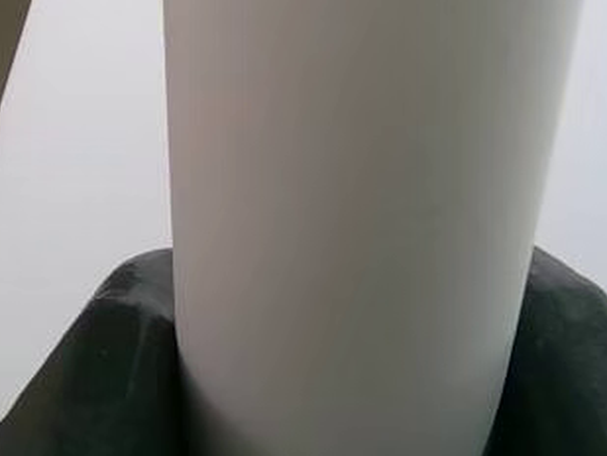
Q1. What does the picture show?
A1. A close-up of a smooth, pale grey-white, rounded object between two dark gripper fingers, against a plain light background.

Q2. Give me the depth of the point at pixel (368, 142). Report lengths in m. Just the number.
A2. 0.057

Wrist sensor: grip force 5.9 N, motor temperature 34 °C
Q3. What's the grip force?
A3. 5.9 N

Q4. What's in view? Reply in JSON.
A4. ["smooth pale rounded object", "two dark gripper fingers", "plain light background"]

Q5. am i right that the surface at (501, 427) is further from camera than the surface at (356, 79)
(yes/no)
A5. Yes.

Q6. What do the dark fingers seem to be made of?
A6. They look like they're made of dark rubber or plastic.

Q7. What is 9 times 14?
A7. 9 times 14 is 126.

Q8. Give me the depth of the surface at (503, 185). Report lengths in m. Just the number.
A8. 0.061

